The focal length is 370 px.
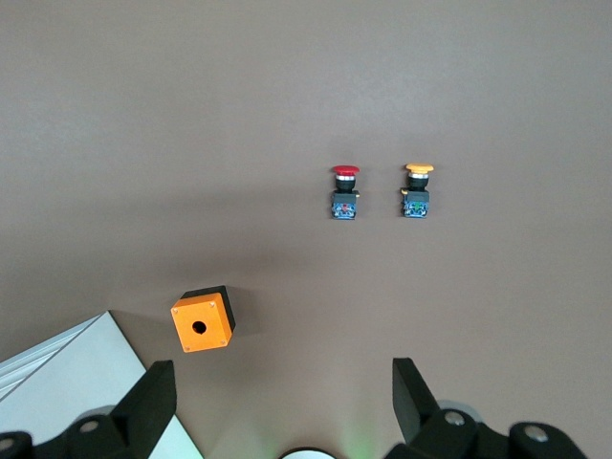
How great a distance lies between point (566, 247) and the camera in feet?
1.905

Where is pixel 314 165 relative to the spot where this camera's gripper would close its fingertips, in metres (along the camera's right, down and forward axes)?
(0.020, -0.159, 0.400)

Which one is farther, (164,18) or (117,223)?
(117,223)

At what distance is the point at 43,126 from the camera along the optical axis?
55.9 cm

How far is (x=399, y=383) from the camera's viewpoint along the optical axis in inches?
5.48

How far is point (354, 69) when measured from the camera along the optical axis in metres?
0.525

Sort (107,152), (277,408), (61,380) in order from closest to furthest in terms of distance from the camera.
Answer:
(61,380)
(107,152)
(277,408)

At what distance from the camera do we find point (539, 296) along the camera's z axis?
60.4 centimetres

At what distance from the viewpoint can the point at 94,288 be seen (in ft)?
2.044

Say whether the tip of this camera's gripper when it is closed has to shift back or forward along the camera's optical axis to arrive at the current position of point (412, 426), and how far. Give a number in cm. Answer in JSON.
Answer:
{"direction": "back", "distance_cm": 4.2}

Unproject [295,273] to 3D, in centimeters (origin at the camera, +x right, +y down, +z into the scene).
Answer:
(-2.0, 7.0, 60.7)

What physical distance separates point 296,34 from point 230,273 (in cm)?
37.4

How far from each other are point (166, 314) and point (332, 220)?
12.79 inches

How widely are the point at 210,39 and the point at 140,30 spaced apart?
0.102 meters

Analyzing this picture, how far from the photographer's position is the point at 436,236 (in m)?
0.584

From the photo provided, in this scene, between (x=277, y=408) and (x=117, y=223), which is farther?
(x=277, y=408)

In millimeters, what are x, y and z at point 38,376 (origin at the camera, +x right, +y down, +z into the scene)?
(-338, 182, 460)

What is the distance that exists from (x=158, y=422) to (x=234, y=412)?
612mm

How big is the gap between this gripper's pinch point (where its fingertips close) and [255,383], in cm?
54.8

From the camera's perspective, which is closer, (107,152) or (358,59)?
(358,59)

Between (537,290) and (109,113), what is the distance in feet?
2.395

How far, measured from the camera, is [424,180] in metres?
0.535

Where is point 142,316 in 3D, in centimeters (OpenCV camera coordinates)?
(-28.3, 14.6, 63.2)

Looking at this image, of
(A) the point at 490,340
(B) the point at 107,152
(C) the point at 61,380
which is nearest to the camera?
(C) the point at 61,380

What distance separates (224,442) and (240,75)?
65.0 centimetres

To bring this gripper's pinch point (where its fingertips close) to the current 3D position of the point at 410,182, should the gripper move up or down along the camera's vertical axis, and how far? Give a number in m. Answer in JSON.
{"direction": "up", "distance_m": 0.132}

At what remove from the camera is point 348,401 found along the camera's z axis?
66.5cm
